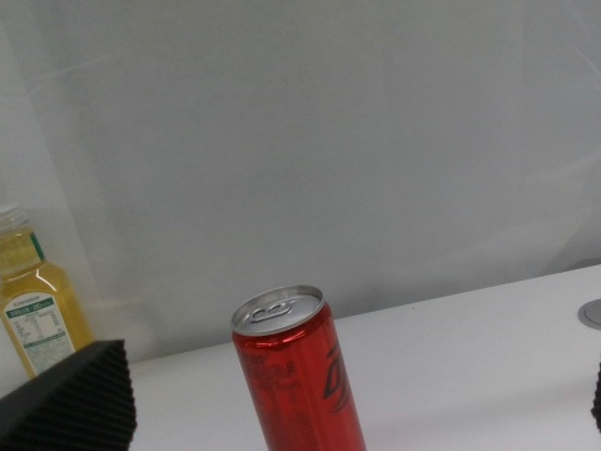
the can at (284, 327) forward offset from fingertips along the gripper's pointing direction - 6.2 inches
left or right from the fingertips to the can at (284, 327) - Left
